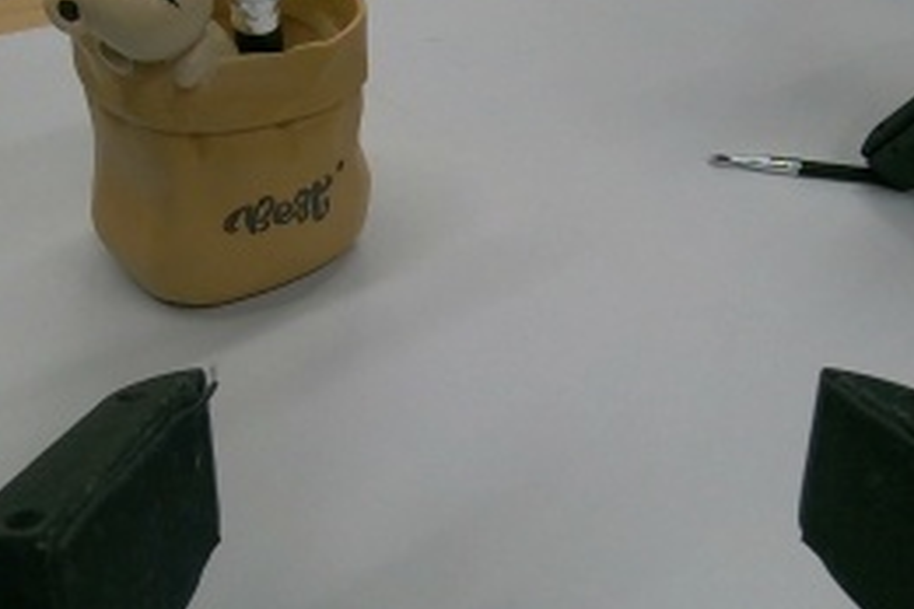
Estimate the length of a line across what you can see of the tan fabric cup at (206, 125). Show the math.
Physical span ~ 7.2 cm
Edge pixels: (91, 128), (357, 123)
Span in the image = sqrt((357 - 91)**2 + (128 - 123)**2) = 266 px
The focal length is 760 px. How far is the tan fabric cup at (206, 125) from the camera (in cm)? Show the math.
Depth = focal length * physical span / span in the image = 760 * 7.2 / 266 = 20.6 cm
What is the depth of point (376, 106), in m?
0.324
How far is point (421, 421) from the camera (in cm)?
21.2
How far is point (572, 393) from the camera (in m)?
0.224
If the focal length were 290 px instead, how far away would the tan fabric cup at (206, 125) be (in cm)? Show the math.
Depth = focal length * physical span / span in the image = 290 * 7.2 / 266 = 7.8 cm
